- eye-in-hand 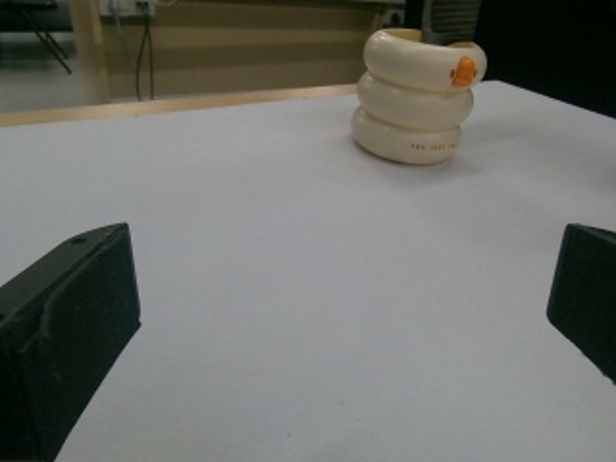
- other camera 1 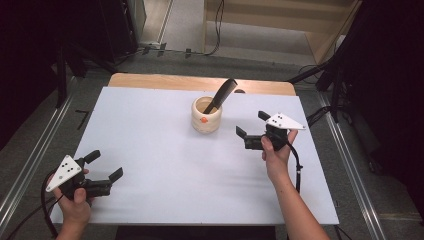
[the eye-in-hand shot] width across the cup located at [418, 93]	9.6 cm
